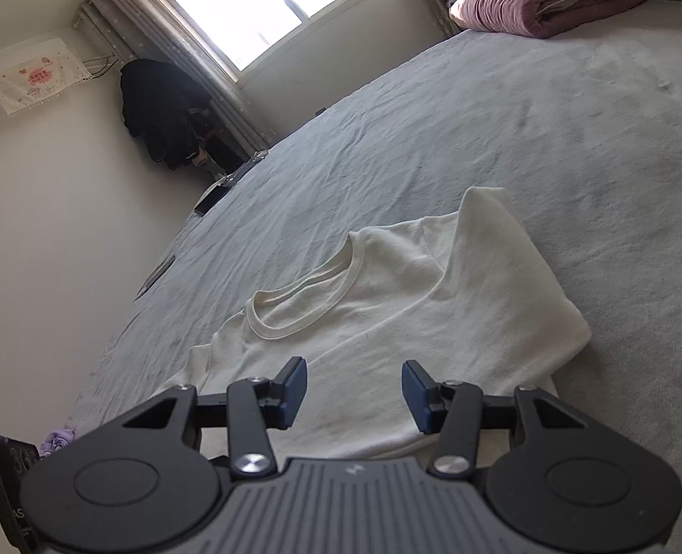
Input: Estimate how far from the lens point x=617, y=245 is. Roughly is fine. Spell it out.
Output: one hundred fifty-six millimetres
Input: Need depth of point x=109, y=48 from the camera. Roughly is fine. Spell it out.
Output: one thousand seven hundred eighty-two millimetres
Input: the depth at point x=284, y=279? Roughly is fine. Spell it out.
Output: four hundred five millimetres
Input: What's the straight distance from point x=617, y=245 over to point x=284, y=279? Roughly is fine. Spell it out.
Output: three hundred forty-four millimetres
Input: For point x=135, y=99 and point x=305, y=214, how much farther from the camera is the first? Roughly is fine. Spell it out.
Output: one thousand three hundred eighty-six millimetres
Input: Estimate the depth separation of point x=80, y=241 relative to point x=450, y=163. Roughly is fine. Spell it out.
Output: one thousand one hundred seventy-four millimetres
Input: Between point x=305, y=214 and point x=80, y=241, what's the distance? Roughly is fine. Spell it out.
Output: one thousand seven hundred seventy-seven millimetres
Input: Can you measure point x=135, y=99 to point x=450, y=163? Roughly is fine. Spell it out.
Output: two thousand five hundred thirty-nine millimetres
